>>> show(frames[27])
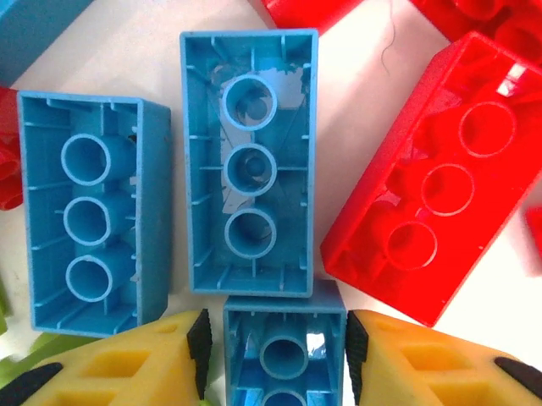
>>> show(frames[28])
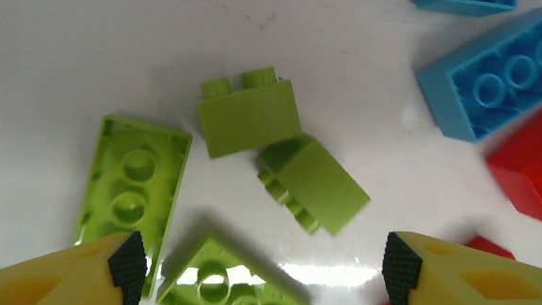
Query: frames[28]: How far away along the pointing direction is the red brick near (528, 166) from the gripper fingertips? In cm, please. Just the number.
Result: 6
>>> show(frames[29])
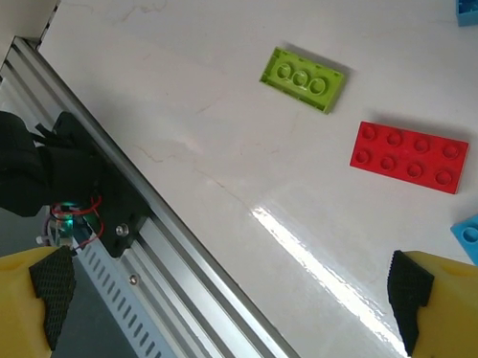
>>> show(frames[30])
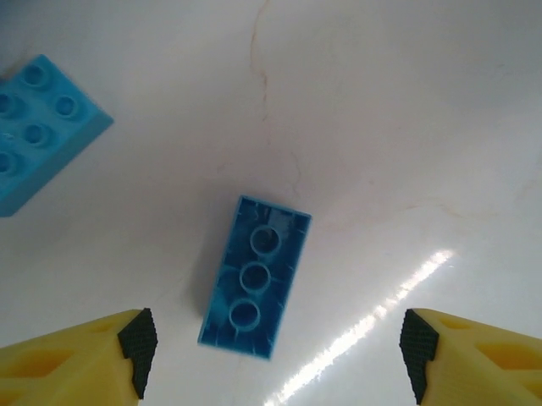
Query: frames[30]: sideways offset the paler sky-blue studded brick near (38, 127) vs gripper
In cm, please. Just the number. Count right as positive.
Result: -9
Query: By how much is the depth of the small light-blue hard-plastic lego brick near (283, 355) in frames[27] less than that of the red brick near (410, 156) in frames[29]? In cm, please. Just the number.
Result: 14
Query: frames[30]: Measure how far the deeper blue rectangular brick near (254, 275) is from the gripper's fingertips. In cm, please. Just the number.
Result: 5
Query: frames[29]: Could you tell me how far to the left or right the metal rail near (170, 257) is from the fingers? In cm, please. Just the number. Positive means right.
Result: -6
